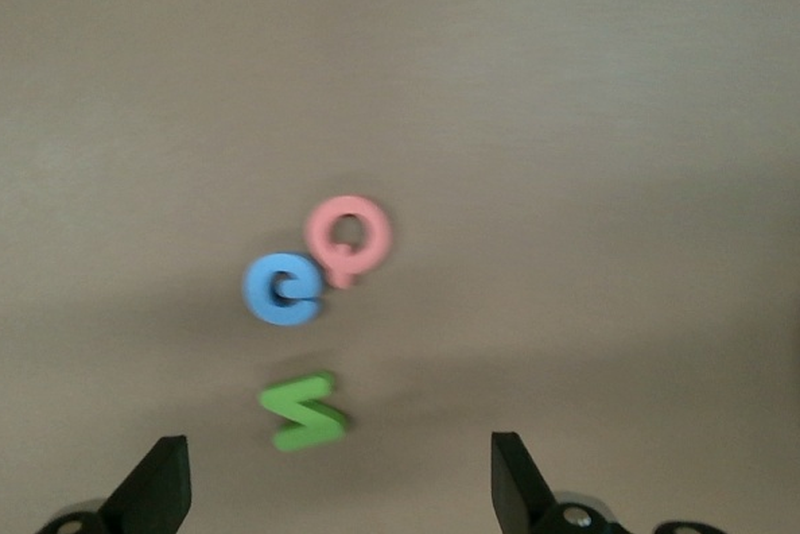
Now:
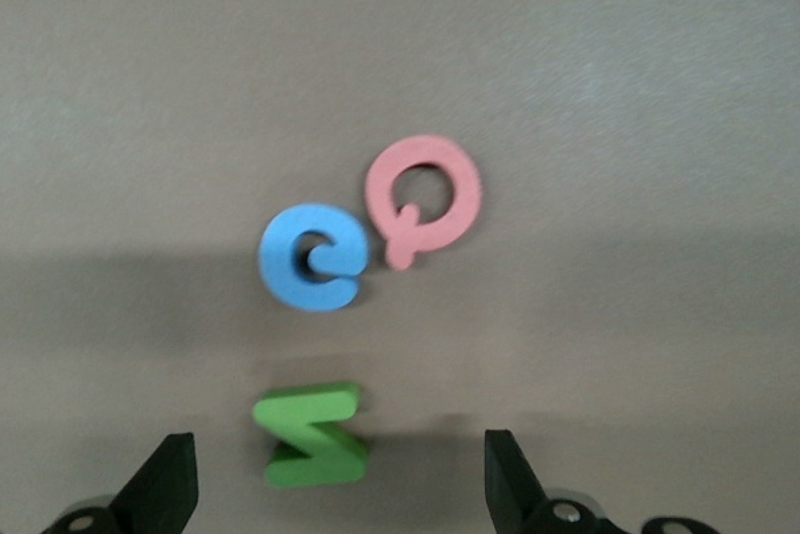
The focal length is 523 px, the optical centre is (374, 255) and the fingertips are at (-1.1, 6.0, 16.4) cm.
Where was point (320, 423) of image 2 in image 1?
[307, 401]
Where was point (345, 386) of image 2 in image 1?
[321, 374]
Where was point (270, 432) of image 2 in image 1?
[272, 411]
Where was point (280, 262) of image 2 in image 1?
[259, 295]
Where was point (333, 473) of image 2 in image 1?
[323, 436]
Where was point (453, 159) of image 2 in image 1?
[364, 210]
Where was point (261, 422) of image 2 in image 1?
[265, 406]
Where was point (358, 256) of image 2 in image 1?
[313, 284]
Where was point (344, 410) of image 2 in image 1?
[323, 391]
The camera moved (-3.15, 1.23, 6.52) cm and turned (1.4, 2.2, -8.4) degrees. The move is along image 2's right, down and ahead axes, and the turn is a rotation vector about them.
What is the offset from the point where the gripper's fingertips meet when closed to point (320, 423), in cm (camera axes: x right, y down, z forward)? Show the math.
In image 1: (307, 401)
Lens distortion: small
Without the rotation = (307, 401) rotated by (-1.4, -2.2, 8.4) degrees = (264, 403)
Parallax in x = 264 - 320 = -56 px
Pixels from centre = 264 - 374 = -110 px
Depth = (focal length * move right - pixels from centre * move ahead) / parallax = (523 * (-3.15) - (-110) * 6.52) / (-56) = (-1647.45 - (-717.2)) / (-56) = -930.25 / (-56) = 16.6 cm
Right of the camera = (x - centre x) * depth / focal length = (320 - 374) * 16.6 / 523 = -1.7 cm
Down from the camera = (y - centre y) * depth / focal length = (423 - 255) * 16.6 / 523 = 5.3 cm
From the fingertips = (right, down, depth) - fingertips = (-1.7, 5.3, 16.6) - (-1.1, 6.0, 16.4) = (-0.6, -0.7, 0.2) cm
Would the fingertips close on that exact spot? yes
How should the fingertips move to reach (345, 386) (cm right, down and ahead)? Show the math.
In image 1: (321, 374)
Lens distortion: small
Without the rotation = (321, 374) rotated by (-1.4, -2.2, 8.4) degrees = (282, 378)
Parallax in x = 282 - 345 = -63 px
Pixels from centre = 282 - 374 = -92 px
Depth = (focal length * move right - pixels from centre * move ahead) / parallax = (523 * (-3.15) - (-92) * 6.52) / (-63) = (-1647.45 - (-599.84)) / (-63) = -1047.61 / (-63) = 16.6 cm
Right of the camera = (x - centre x) * depth / focal length = (345 - 374) * 16.6 / 523 = -0.9 cm
Down from the camera = (y - centre y) * depth / focal length = (386 - 255) * 16.6 / 523 = 4.2 cm
From the fingertips = (right, down, depth) - fingertips = (-0.9, 4.2, 16.6) - (-1.1, 6.0, 16.4) = (0.2, -1.8, 0.2) cm
Would the fingertips close on that exact spot? maybe
